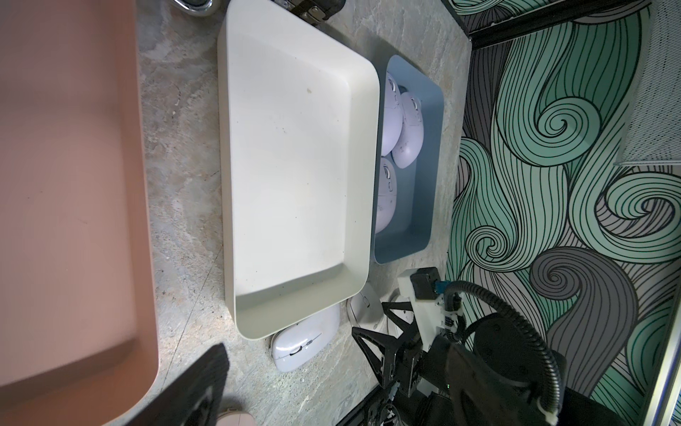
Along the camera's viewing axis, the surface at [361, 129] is 30.8 centimetres out.
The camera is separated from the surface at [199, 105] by 19.8 centimetres.
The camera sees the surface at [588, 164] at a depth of 51.0 centimetres.
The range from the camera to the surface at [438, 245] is 60.7 centimetres.
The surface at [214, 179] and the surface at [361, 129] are 18.7 centimetres apart.
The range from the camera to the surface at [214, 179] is 21.4 centimetres.
